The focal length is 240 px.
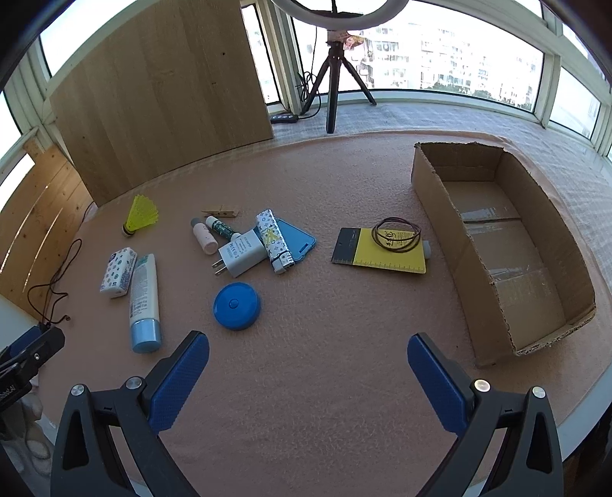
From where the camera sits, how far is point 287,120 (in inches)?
17.69

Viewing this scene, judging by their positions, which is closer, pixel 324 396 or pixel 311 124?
pixel 324 396

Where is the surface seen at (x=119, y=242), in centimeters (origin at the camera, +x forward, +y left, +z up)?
(34.5, 35.8, 4.4)

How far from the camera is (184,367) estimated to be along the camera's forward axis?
7.8 centimetres

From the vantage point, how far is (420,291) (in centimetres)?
21.3

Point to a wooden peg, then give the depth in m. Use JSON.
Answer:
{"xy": [221, 211], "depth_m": 0.307}

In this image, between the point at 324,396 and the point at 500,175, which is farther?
the point at 500,175

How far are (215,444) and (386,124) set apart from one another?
56.9cm

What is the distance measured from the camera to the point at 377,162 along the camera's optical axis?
326 millimetres

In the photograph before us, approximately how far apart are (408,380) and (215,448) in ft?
0.615

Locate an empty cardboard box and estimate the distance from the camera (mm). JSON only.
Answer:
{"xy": [497, 244], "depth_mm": 215}

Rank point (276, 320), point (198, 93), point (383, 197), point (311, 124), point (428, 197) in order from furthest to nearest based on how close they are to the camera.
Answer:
point (311, 124) → point (198, 93) → point (383, 197) → point (428, 197) → point (276, 320)

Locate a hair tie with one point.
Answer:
(387,245)

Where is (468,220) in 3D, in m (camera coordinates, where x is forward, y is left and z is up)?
(0.241, -0.200, 0.056)

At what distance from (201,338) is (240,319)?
0.125 metres

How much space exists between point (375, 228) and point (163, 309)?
27.2 centimetres

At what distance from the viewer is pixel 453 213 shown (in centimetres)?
19.1

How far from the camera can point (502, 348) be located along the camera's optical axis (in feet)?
0.423

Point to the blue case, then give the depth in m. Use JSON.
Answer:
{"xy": [237, 306], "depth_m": 0.226}

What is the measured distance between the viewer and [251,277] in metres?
0.254

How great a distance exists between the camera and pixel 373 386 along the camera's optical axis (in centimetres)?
17.6
